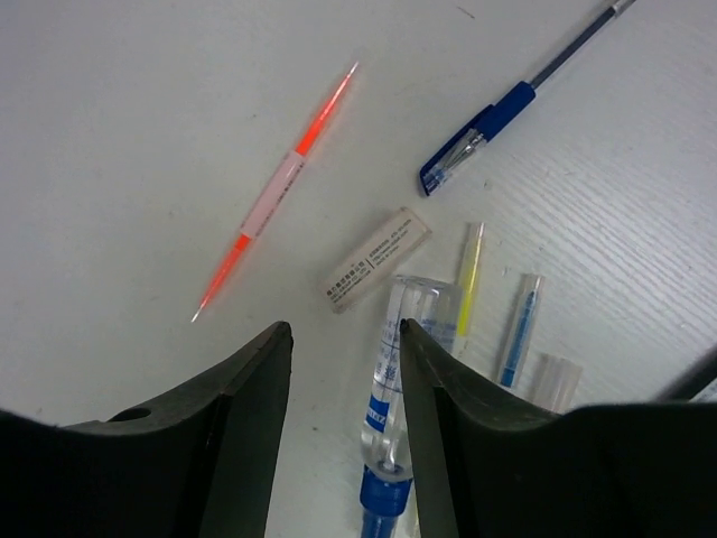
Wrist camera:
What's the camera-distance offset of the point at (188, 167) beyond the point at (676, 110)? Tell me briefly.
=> Roughly 0.039m.
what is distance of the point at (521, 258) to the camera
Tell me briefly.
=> About 0.204m.
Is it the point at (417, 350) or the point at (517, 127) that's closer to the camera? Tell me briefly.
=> The point at (417, 350) is in front.
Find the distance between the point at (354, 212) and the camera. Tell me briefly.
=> It's about 0.216m away.
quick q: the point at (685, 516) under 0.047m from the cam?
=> Yes
